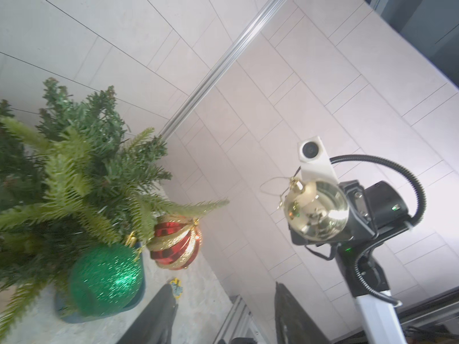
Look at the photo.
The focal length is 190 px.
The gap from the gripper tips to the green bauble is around 0.112 meters.
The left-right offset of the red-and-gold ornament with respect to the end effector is 0.057 meters left.
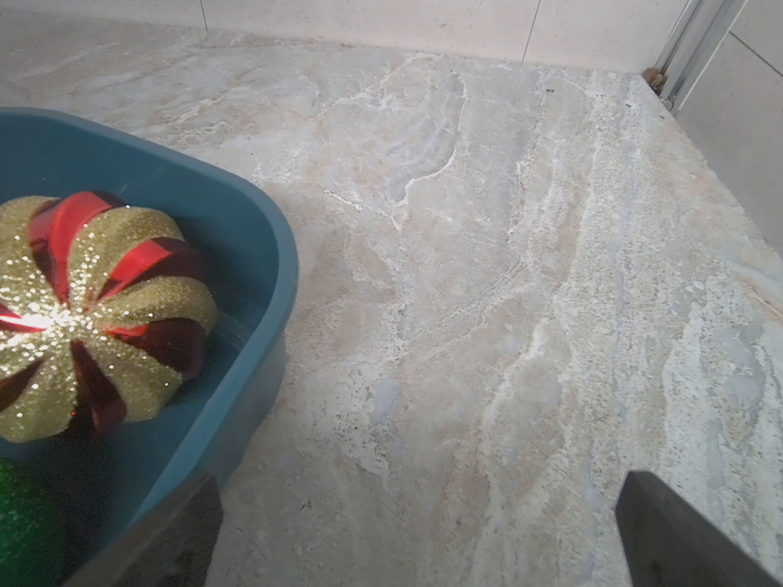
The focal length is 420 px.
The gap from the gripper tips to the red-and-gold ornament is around 0.104 meters.
